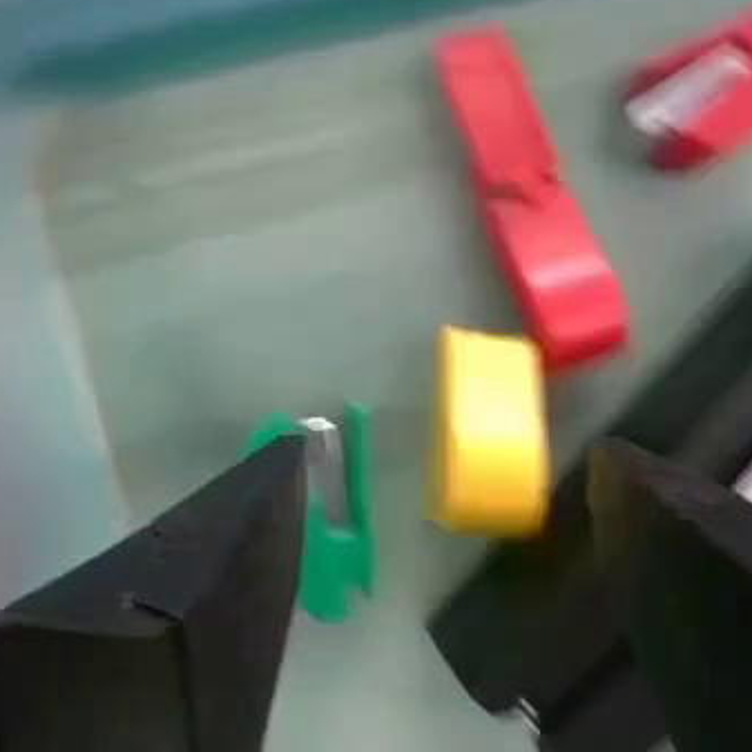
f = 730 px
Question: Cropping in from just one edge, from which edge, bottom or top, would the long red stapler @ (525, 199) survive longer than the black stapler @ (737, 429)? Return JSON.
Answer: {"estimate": "bottom"}

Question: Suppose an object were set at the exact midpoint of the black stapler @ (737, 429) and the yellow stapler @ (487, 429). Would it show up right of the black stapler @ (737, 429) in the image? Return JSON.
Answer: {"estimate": "no"}

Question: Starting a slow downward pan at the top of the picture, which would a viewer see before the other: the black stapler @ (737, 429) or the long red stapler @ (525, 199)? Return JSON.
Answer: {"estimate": "the long red stapler"}

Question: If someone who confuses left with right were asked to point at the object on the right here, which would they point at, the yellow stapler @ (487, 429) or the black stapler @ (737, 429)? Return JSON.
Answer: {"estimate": "the yellow stapler"}

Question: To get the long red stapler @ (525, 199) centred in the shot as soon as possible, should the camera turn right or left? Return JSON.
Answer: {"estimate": "right"}

